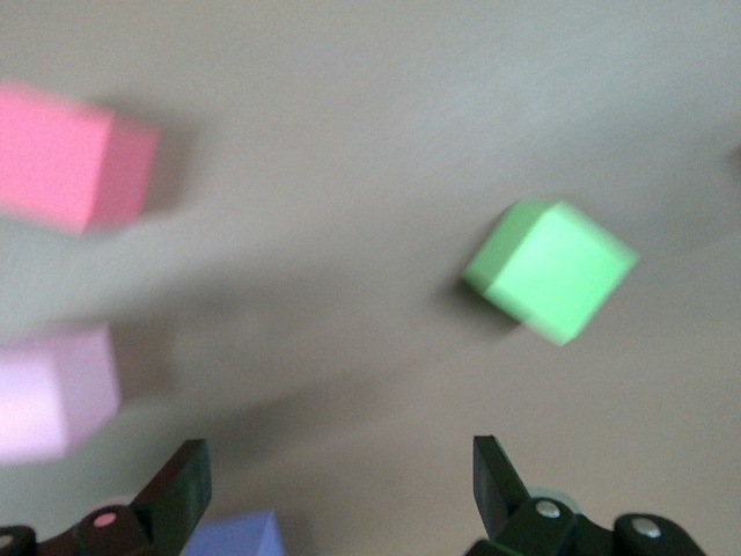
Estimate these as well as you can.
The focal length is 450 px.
Question: To set a sponge in the same half of the image as the purple block at (250,533), should the robot put it in the right or left half?
Answer: left

Question: Plotting raw top-origin pixel (x, y) centers on a standard y-up chart, which point sits nearer the chart's top, the pink block at (60,394) or the purple block at (250,533)?
Answer: the purple block

Question: If a tape measure were stretched from the purple block at (250,533) to the green block at (549,266), which way would it unroll in the image, left or right?
Answer: right

Question: If a divider is placed between the pink block at (60,394) and the green block at (549,266), on which side of it in the image does the pink block at (60,394) end up, left or right?
Answer: left

Question: If air were blown at the pink block at (60,394) from the outside inward toward the photo's middle, which way would the pink block at (60,394) be pushed, left or right?
Answer: right

